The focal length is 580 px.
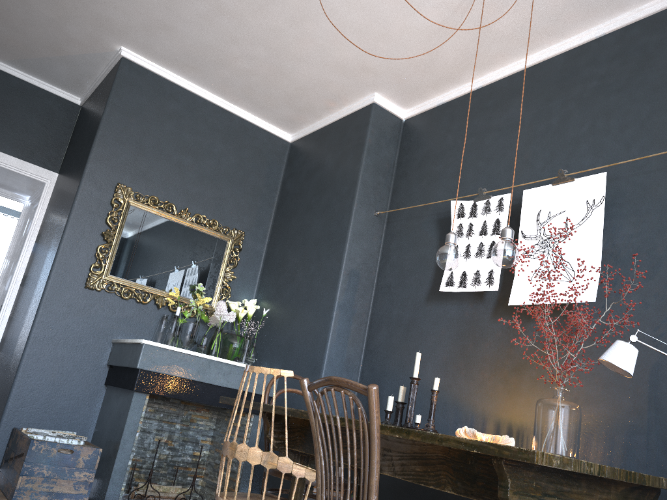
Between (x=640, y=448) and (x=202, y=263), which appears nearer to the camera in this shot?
(x=640, y=448)

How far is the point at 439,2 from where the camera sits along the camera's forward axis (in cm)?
318

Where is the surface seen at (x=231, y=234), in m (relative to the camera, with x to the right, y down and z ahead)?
(-0.80, -0.20, 4.56)

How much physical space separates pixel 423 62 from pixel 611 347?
93.2 inches

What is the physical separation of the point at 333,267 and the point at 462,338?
3.51ft

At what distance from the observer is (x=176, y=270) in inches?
167

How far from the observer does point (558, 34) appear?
128 inches

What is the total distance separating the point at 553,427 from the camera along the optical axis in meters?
2.29

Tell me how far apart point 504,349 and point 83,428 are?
8.89ft

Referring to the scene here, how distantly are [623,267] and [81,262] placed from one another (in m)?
3.26

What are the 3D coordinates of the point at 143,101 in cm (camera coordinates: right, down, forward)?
(-140, -116, 426)

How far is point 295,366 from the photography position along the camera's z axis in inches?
153

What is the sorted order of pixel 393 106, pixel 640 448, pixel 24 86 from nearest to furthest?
1. pixel 640 448
2. pixel 393 106
3. pixel 24 86

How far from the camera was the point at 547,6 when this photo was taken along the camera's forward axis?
10.0 ft

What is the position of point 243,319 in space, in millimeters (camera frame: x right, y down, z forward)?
(-712, 480, 4561)

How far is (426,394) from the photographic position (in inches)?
130

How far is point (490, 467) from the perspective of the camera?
1680mm

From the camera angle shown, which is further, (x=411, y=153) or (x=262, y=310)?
(x=262, y=310)

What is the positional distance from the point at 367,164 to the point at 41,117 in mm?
2885

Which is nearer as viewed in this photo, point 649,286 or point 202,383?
point 649,286

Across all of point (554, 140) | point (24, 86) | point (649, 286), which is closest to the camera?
point (649, 286)

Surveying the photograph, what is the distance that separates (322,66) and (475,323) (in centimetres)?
203

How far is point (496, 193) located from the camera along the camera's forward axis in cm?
336
